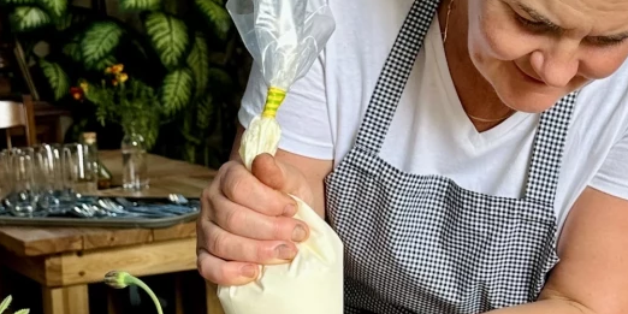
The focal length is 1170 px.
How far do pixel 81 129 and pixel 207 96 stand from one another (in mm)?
623

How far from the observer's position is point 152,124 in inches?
161

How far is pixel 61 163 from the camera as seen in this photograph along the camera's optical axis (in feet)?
11.3

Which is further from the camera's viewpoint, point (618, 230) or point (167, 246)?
point (167, 246)

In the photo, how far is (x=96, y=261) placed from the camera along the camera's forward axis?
2981 mm

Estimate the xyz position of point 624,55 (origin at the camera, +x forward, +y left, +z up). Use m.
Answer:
(1.31, -0.35, 0.12)

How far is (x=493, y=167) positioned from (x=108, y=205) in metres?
1.81

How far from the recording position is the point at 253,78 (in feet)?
4.76

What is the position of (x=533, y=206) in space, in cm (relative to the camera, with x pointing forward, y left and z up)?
(156, -30, -7)

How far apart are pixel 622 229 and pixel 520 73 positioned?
0.27m

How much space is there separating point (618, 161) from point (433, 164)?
263 mm

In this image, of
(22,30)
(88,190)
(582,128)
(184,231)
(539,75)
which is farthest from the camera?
(22,30)

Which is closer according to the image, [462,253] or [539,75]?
[539,75]

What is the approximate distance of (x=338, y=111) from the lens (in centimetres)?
162

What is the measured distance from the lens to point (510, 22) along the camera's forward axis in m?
1.28

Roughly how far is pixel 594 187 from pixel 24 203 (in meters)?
2.11

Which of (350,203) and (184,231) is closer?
(350,203)

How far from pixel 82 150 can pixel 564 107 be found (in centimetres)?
246

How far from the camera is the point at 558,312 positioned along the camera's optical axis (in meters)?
1.38

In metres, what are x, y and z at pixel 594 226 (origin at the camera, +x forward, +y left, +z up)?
(1.46, -0.36, -0.09)

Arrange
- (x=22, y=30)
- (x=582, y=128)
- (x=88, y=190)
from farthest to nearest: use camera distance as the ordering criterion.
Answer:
(x=22, y=30) > (x=88, y=190) > (x=582, y=128)

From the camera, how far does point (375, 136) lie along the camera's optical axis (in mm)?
1601

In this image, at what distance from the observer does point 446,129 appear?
5.28 ft
